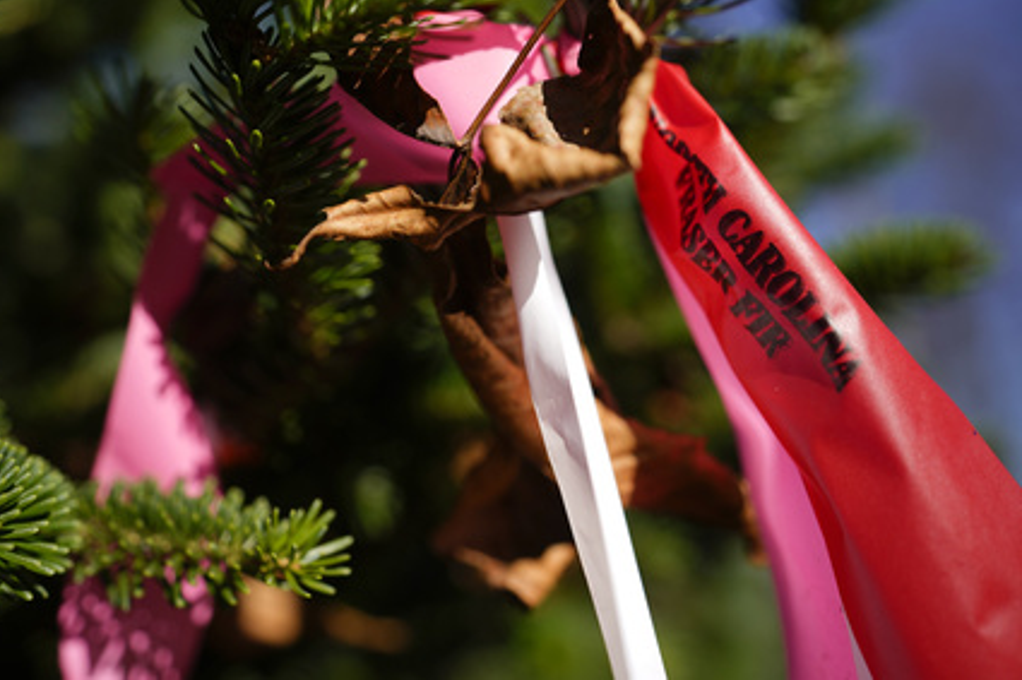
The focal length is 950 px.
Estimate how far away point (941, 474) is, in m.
0.20
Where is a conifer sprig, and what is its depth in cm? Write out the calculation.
Pixel: (203, 544)
Opposite edges: (82, 537), (345, 551)
Apparent size = √((345 − 82)² + (551 − 537)²) = 263 px
Real size ≈ 6.2 cm
Depth = focal length × real size ÷ apparent size = 950 × 6.2 ÷ 263 = 22.4 cm
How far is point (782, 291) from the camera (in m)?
0.21
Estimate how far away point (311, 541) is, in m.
0.22
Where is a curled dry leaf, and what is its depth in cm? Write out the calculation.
Pixel: (525, 450)
Opposite edges: (434, 258), (751, 546)
Apparent size = √((751 − 434)² + (546 − 258)²) = 428 px
Real size ≈ 11.3 cm
Depth = focal length × real size ÷ apparent size = 950 × 11.3 ÷ 428 = 25.1 cm
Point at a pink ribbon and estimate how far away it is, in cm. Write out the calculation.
Pixel: (169, 404)
Opposite edges: (63, 673), (462, 15)
Apparent size = √((462 − 63)² + (673 − 15)²) = 770 px
Real size ≈ 20.9 cm
Depth = focal length × real size ÷ apparent size = 950 × 20.9 ÷ 770 = 25.8 cm
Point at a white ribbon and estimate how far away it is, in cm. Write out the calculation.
Pixel: (580, 452)
Opposite edges: (518, 217), (643, 678)
Apparent size = √((643 − 518)² + (678 − 217)²) = 478 px
Real size ≈ 10.4 cm
Depth = focal length × real size ÷ apparent size = 950 × 10.4 ÷ 478 = 20.7 cm
